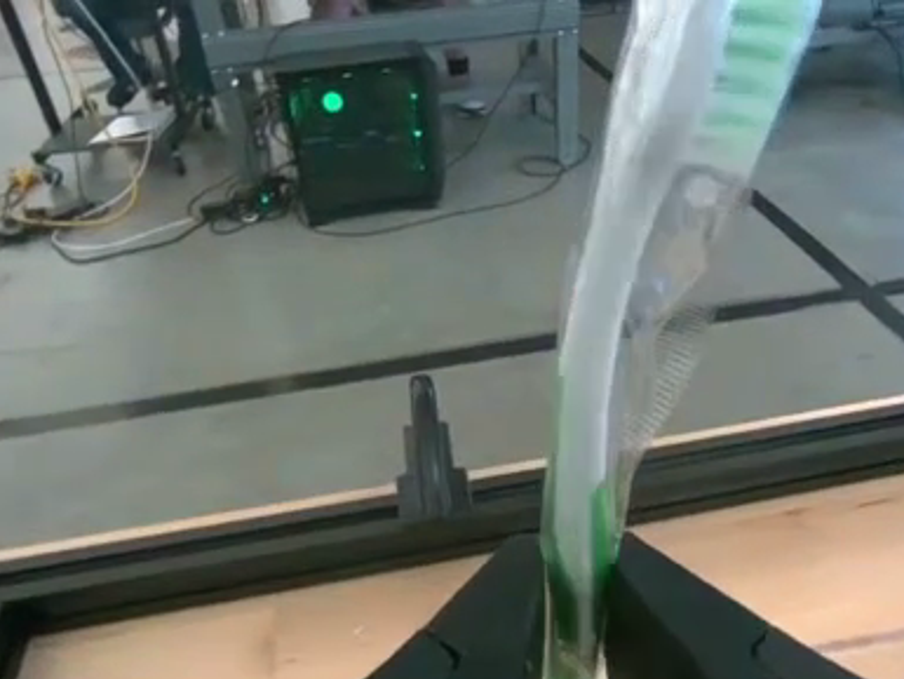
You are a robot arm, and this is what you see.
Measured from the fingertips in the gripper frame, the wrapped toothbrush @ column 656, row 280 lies 0.01 m right, 0.04 m up and 0.01 m back.
